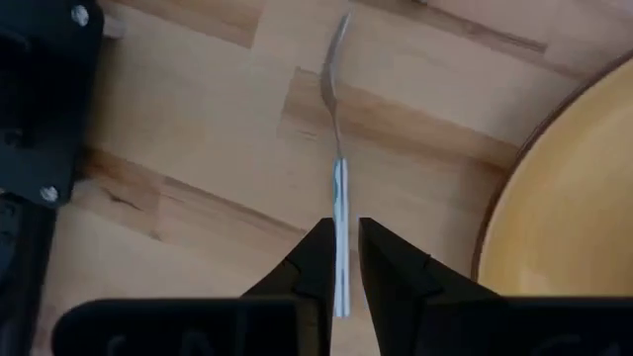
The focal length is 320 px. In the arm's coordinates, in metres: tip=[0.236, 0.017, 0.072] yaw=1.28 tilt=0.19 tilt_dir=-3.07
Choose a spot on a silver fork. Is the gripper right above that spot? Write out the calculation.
Silver fork: pixel (339, 188)
Going straight down, the gripper lands at: (345, 186)
Gap right in the image ≈ -0.004 m
Gap up in the image ≈ -0.001 m
Image right, in the arm's axes = (cos(yaw), sin(yaw)) = (cos(1.28), sin(1.28)) = (0.287, 0.958)
Image up, in the arm's axes = (-sin(yaw), cos(yaw)) = (-0.958, 0.287)
Move = gap right × image right + gap up × image up = -0.004 × (0.287, 0.958) + (-0.001) × (-0.958, 0.287) = (0.000, -0.004) m
New position = tip + move = (0.236, 0.017) + (0.000, -0.004) = (0.236, 0.013) m
Length of the move = √(0.000² + (-0.004)²) = 0.004 m
Lined up (within 0.02 m)? 0.004 < 0.02, so yes
